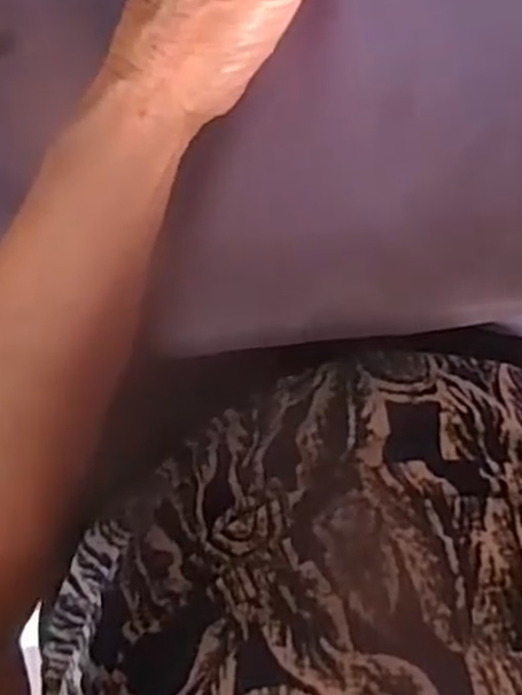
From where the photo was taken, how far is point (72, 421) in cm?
30.2

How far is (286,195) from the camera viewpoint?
310mm

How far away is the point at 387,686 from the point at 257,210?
16.6cm

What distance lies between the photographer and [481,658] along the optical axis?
246mm

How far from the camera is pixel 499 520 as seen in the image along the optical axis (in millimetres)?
288

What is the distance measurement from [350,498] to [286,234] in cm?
9.9

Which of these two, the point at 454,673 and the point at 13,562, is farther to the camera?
the point at 13,562

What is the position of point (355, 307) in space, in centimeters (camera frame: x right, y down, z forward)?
(3.6, -1.5, 31.7)

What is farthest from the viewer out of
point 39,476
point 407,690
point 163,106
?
point 39,476

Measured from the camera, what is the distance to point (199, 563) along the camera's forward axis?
0.322 meters

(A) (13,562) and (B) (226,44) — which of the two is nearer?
(B) (226,44)

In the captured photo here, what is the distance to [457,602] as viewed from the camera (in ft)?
0.880

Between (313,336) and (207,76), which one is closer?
(207,76)

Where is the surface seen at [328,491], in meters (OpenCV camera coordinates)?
(0.025, 0.053, 0.318)

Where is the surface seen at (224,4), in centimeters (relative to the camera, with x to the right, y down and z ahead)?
(-1.1, -10.5, 24.8)

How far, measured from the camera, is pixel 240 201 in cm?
31.1

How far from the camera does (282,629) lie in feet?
0.877

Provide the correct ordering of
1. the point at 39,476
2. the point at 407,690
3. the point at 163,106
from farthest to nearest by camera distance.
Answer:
the point at 39,476
the point at 163,106
the point at 407,690

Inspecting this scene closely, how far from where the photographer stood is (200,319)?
0.318 metres

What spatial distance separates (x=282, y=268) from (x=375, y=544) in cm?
10.4

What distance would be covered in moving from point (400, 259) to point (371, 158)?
0.129ft

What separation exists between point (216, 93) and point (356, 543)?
15.8cm
